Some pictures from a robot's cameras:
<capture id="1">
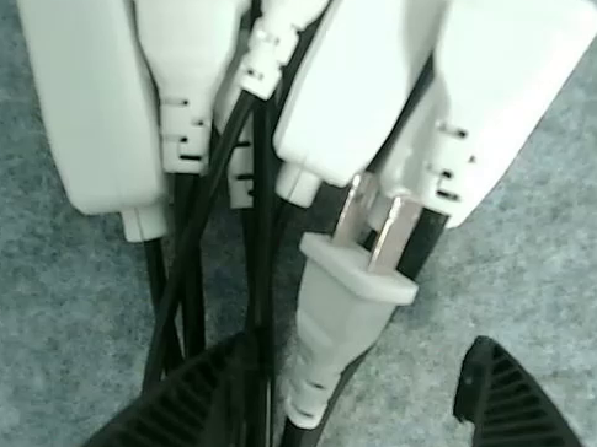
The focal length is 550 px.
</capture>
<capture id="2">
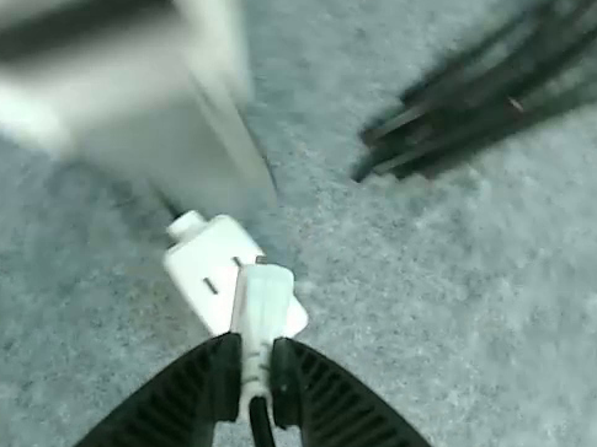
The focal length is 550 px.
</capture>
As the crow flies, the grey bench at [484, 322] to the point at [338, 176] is 0.079 m.
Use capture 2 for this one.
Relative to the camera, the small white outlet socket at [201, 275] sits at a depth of 0.185 m.
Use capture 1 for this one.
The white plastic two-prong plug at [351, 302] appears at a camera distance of 0.103 m.
